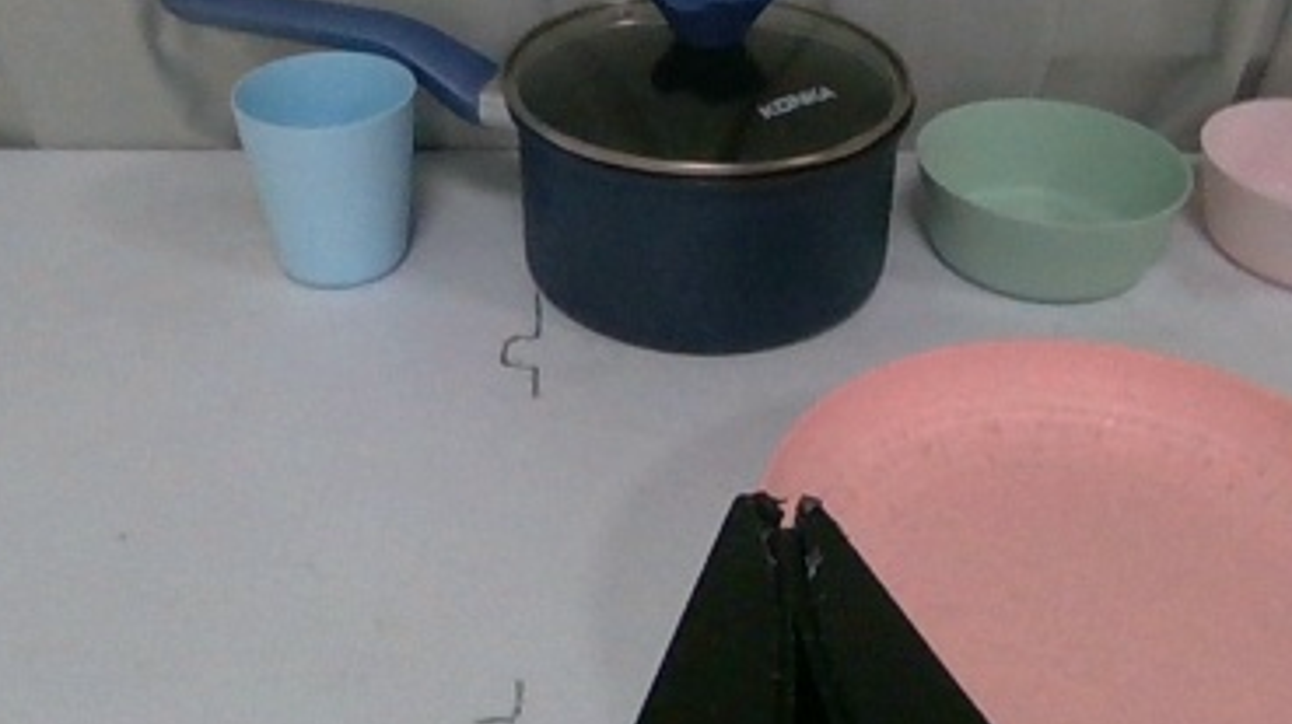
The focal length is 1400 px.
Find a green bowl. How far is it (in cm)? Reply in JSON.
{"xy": [1055, 194], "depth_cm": 66.4}
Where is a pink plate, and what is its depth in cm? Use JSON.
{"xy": [1248, 648], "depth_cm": 42.2}
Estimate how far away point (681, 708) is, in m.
0.076
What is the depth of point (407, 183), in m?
0.604
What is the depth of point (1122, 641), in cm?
42.5
